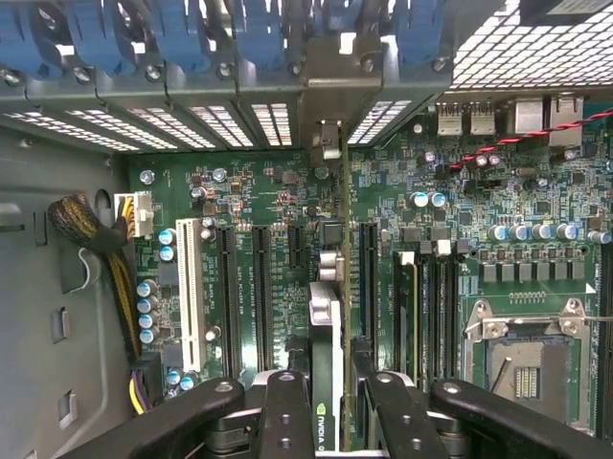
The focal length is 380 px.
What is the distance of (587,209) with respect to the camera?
21.9 cm

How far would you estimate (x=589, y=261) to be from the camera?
22.1cm

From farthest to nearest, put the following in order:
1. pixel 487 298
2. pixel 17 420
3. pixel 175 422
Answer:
pixel 487 298, pixel 17 420, pixel 175 422

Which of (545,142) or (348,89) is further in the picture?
(545,142)

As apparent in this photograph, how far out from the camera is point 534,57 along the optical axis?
14.3 cm

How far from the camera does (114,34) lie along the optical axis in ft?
0.303

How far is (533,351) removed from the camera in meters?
0.223

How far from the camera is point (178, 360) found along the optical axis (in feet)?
0.714

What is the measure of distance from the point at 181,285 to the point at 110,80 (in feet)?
0.412

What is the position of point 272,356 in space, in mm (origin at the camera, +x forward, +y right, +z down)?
(222, -19, 72)

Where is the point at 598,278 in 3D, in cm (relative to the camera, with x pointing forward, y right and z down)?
(22.3, 17.5, 2.7)

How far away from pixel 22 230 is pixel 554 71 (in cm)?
22.3

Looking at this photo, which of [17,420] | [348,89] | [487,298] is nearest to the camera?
[348,89]

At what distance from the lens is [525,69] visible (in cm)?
15.5

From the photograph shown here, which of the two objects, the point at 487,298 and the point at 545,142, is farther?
the point at 487,298

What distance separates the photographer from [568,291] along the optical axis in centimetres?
22.2

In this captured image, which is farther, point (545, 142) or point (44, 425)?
point (545, 142)

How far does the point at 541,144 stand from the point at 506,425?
0.161m

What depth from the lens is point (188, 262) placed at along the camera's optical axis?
0.208 meters

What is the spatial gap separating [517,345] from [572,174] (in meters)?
0.106

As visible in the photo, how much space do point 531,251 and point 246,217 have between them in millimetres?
168

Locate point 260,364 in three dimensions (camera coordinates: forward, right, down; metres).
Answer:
(0.221, -0.027, 0.077)

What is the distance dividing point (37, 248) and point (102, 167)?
0.063m
